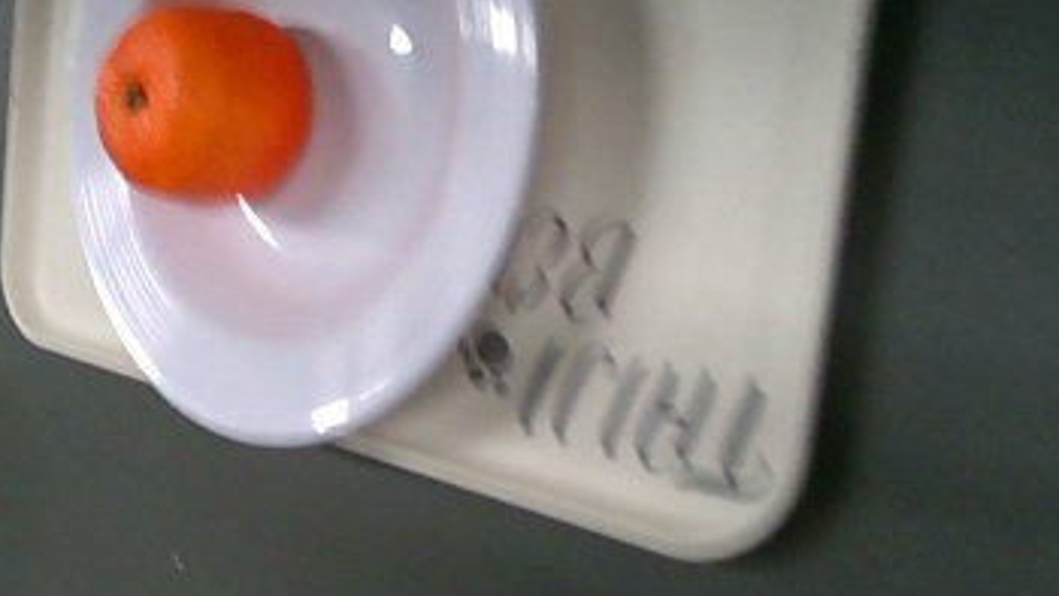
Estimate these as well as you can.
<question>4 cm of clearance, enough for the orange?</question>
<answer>no</answer>
